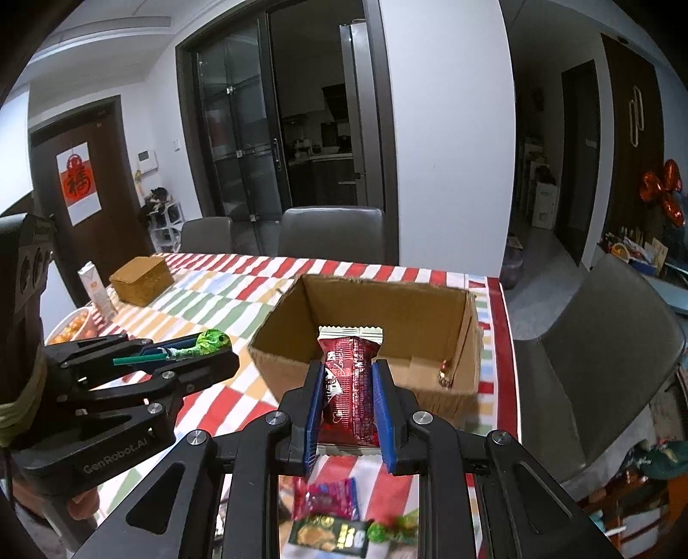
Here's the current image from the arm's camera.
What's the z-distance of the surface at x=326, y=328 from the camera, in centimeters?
It's 13.6 cm away.

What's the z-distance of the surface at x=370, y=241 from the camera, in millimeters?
It's roughly 775 mm from the lens.

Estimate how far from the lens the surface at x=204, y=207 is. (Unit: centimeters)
I'd say 185.3 cm.

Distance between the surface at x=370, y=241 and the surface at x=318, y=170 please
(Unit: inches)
Estimated: 119.2 in.

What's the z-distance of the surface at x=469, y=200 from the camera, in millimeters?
1161 mm, roughly.

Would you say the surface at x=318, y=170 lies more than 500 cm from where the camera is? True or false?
False

